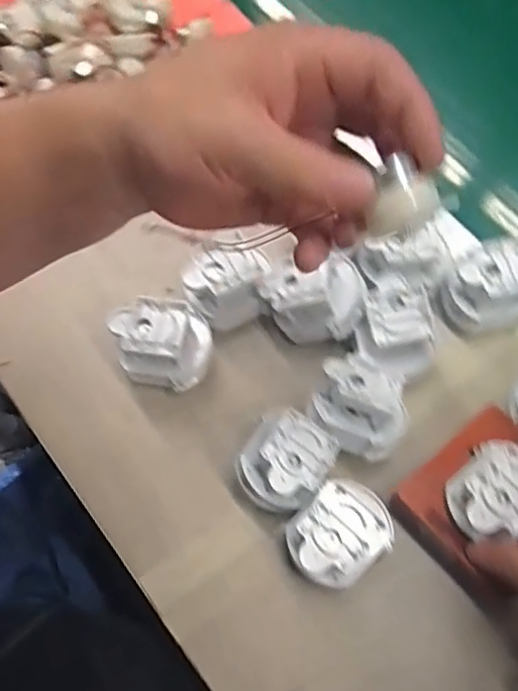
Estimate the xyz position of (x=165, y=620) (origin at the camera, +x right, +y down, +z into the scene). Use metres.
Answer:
(-0.066, 0.192, 0.365)

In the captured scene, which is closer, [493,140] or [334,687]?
[334,687]

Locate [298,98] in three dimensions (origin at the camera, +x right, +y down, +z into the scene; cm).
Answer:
(1.6, -9.7, 26.3)

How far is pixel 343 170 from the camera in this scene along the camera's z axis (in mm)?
254

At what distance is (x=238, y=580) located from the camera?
0.380 meters

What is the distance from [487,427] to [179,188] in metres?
0.259

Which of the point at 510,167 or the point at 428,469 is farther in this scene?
the point at 510,167

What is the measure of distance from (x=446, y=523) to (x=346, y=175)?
232 mm

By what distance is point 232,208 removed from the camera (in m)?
0.290

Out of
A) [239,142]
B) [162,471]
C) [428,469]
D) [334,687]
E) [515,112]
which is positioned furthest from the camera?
[515,112]

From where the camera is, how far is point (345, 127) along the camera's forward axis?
29.5 centimetres

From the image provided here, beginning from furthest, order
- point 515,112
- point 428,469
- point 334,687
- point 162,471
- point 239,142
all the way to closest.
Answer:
point 515,112 > point 162,471 > point 428,469 > point 334,687 > point 239,142

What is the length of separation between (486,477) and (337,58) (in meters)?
0.243

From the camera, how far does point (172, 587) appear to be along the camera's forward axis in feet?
1.239

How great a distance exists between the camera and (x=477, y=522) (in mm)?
337

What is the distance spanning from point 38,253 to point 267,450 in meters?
0.173

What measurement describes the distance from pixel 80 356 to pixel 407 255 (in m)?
0.264

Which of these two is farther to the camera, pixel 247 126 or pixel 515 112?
pixel 515 112

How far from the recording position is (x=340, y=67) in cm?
25.4

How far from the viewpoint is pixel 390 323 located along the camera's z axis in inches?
16.34

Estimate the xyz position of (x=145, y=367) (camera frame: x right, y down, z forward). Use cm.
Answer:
(-8.5, 2.0, 42.9)

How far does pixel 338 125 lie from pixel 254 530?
0.258 metres

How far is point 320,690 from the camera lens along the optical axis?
1.103 ft
